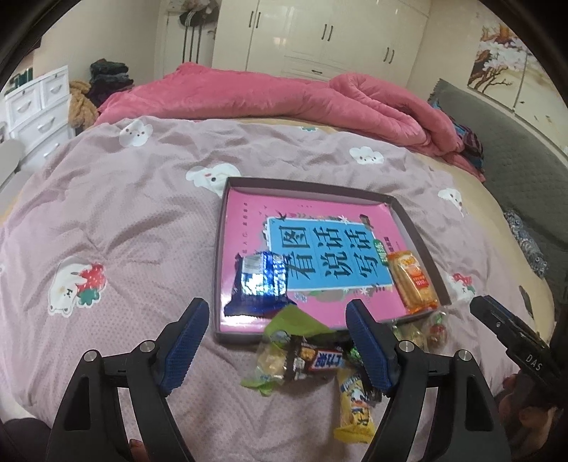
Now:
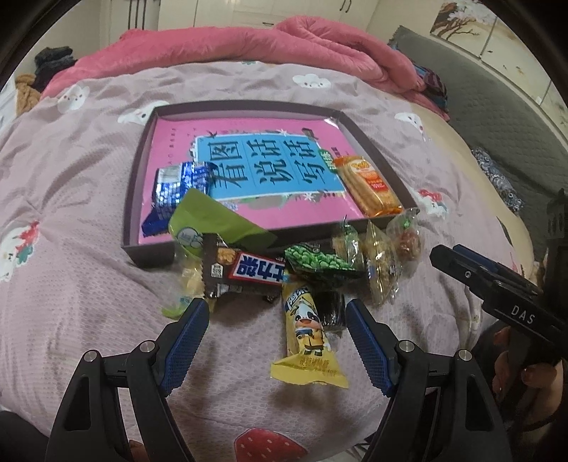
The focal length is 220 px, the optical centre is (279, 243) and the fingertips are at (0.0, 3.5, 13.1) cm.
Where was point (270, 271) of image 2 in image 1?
[333, 360]
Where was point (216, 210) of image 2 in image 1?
[304, 320]
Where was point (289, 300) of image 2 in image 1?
[345, 384]
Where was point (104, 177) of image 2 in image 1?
[178, 243]
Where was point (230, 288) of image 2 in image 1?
[307, 376]
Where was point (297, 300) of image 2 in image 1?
[352, 385]
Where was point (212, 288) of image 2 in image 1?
[290, 372]
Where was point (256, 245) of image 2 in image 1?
[324, 339]
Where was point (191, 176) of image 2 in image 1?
[272, 269]
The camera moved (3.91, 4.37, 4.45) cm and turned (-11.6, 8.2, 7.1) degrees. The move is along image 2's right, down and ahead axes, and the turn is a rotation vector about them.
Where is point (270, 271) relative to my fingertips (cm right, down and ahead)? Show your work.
In image 1: (333, 360)
Lens distortion: too large to triangulate
Estimated depth ≈ 15.3 cm
Right of the camera = (x - centre x) · depth / focal length = (270 - 279) · 15.3 / 220 = -0.6 cm
Down from the camera = (y - centre y) · depth / focal length = (271 - 243) · 15.3 / 220 = 1.9 cm
Offset = (right, down, depth) - fingertips = (-0.6, 1.9, 15.3) - (0.0, 3.5, 13.1) = (-0.6, -1.6, 2.2) cm
Is that point where the fingertips would close? no
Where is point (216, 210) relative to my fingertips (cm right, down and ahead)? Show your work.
In image 1: (304, 320)
Lens distortion: too large to triangulate
Estimated depth ≈ 12.8 cm
Right of the camera ≈ -3.9 cm
Down from the camera ≈ -2.0 cm
Offset = (right, down, depth) - fingertips = (-3.9, -2.0, 12.8) - (0.0, 3.5, 13.1) = (-3.9, -5.5, -0.3) cm
Is that point where the fingertips would close? no
